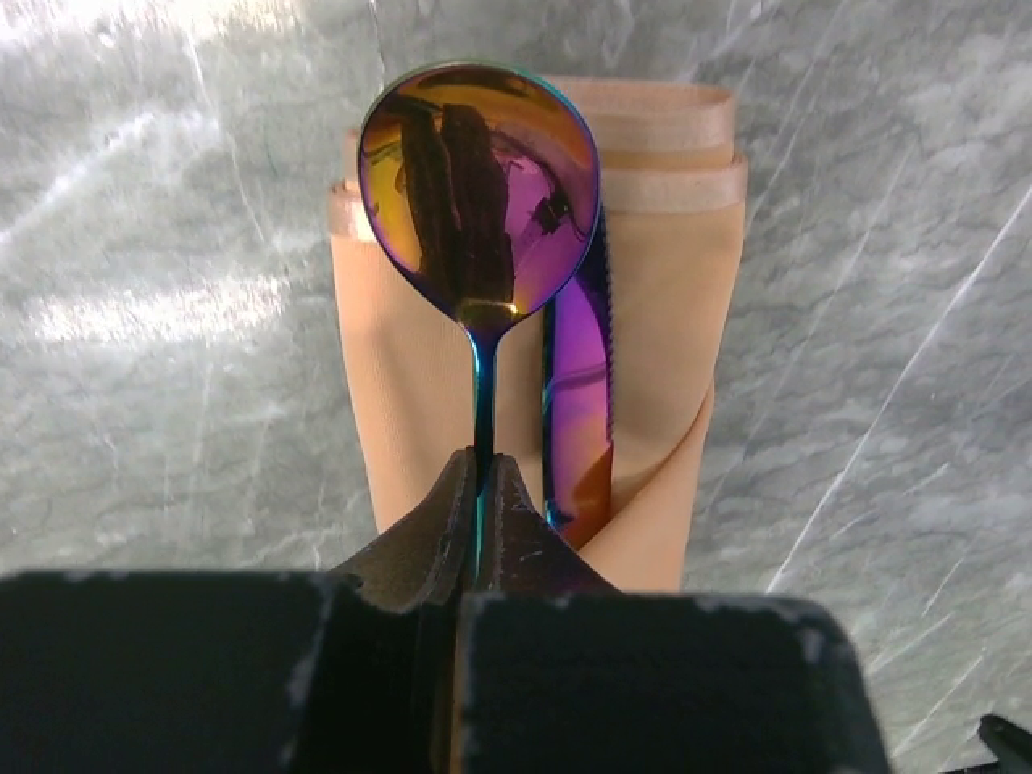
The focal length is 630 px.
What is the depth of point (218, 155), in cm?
13.3
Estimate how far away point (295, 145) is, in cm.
13.5
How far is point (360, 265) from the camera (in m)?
0.125
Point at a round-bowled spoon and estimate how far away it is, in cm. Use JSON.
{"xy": [478, 160], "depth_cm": 10.9}
